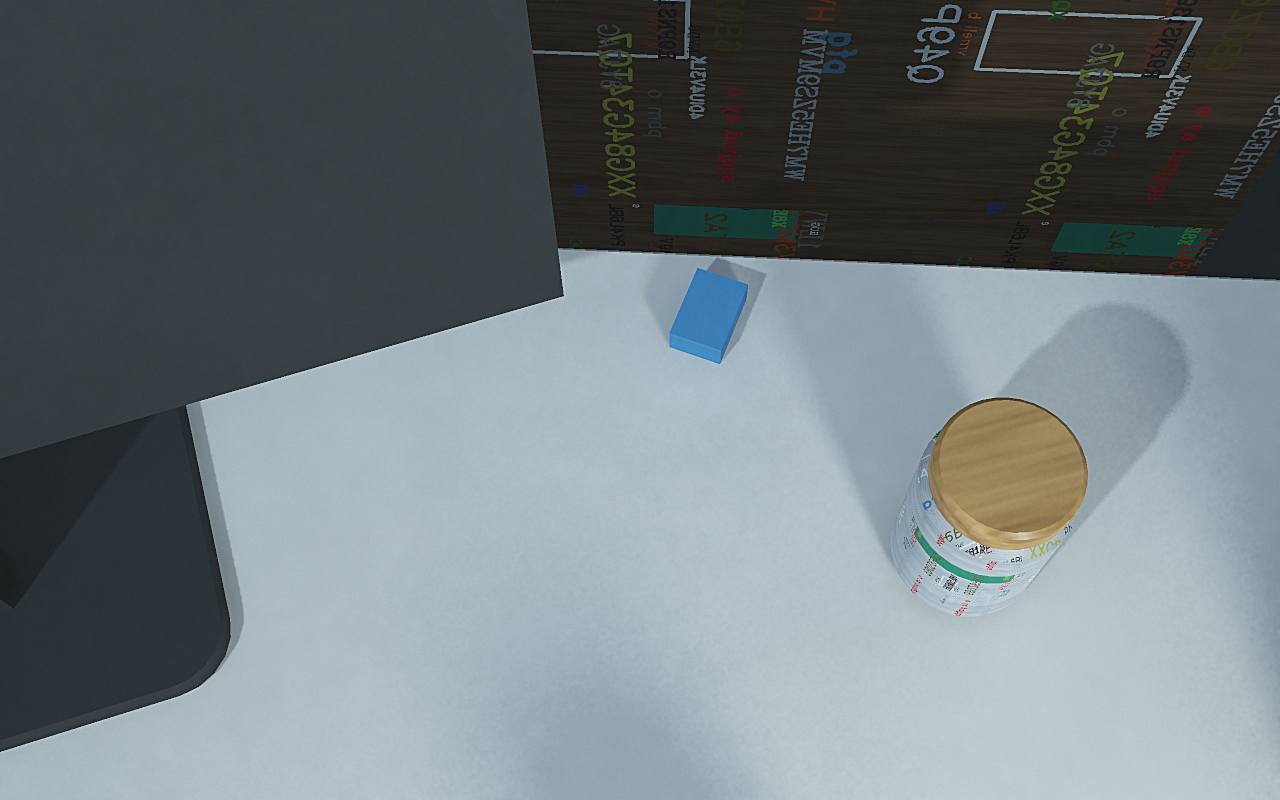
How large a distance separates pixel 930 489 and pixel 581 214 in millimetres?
739

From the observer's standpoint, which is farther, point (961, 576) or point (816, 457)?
point (816, 457)

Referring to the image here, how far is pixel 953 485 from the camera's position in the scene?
510 mm

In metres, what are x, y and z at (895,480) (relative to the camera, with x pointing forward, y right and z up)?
(0.614, 0.110, -0.035)

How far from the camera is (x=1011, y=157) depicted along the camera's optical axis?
3.630 ft

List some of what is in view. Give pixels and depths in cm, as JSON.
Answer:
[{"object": "jar", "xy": [988, 506], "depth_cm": 50.6}]

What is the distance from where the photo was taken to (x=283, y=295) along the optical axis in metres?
0.492

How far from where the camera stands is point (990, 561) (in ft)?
1.703

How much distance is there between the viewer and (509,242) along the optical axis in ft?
1.664

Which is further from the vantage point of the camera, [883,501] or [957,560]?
[883,501]

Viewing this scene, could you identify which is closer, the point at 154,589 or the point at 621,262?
the point at 154,589

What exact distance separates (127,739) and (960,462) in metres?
0.346

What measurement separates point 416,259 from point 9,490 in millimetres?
237

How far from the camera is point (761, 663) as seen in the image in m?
0.582

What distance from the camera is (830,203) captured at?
118.0 cm

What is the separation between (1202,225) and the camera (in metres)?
1.177

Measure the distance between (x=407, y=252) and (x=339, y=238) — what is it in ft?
0.092

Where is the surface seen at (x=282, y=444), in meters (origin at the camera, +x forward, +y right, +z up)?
(0.625, -0.157, -0.020)
